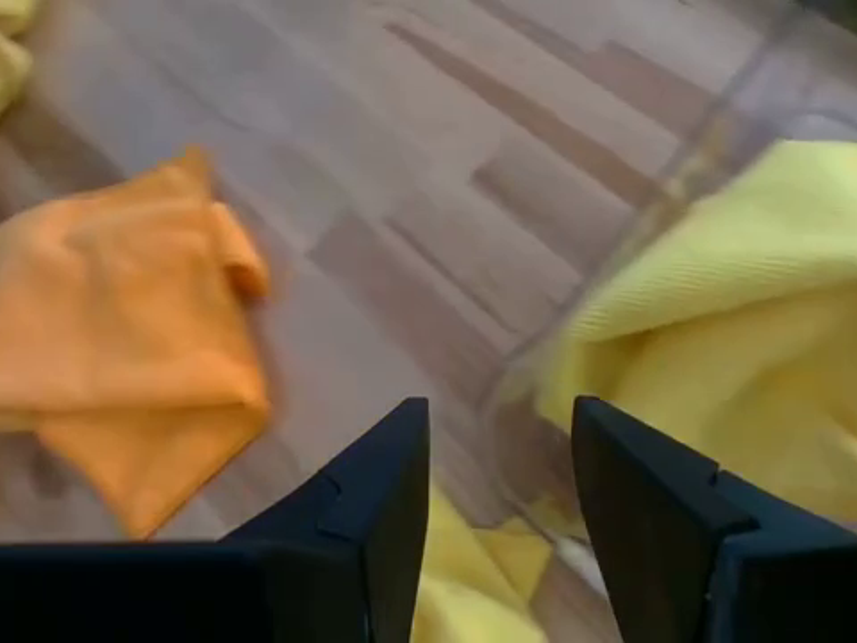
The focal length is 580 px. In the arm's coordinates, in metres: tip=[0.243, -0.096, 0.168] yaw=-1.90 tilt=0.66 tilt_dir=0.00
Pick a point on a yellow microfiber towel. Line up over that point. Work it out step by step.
Yellow microfiber towel: at (797, 333)
Where the gripper would land: (566, 457)
Offset right in the picture ≈ 0.079 m
Offset up in the picture ≈ 0.034 m
Picture right, in the arm's axes = (cos(yaw), sin(yaw)) = (cos(-1.90), sin(-1.90)) = (-0.323, -0.946)
Picture up, in the arm's axes = (-sin(yaw), cos(yaw)) = (0.946, -0.323)
Move = offset right · picture right + offset up · picture up = 0.079 · (-0.323, -0.946) + 0.034 · (0.946, -0.323) = (0.007, -0.086) m
Target = tip + move = (0.243, -0.096) + (0.007, -0.086) = (0.250, -0.182) m
Distance to move = √(0.007² + (-0.086)²) = 0.086 m
Lined up before the move (within 0.02 m)? 0.086 ≥ 0.02, so no
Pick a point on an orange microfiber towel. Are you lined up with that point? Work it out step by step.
Orange microfiber towel: at (99, 358)
Where the gripper would land: (566, 457)
Offset right in the picture ≈ -0.247 m
Offset up in the picture ≈ 0.052 m
Picture right, in the arm's axes = (cos(yaw), sin(yaw)) = (cos(-1.90), sin(-1.90)) = (-0.323, -0.946)
Picture up, in the arm's axes = (-sin(yaw), cos(yaw)) = (0.946, -0.323)
Move = offset right · picture right + offset up · picture up = -0.247 · (-0.323, -0.946) + 0.052 · (0.946, -0.323) = (0.129, 0.217) m
Target = tip + move = (0.243, -0.096) + (0.129, 0.217) = (0.372, 0.121) m
Distance to move = √(0.129² + 0.217²) = 0.252 m
Lined up (within 0.02 m)? 0.252 ≥ 0.02, so no
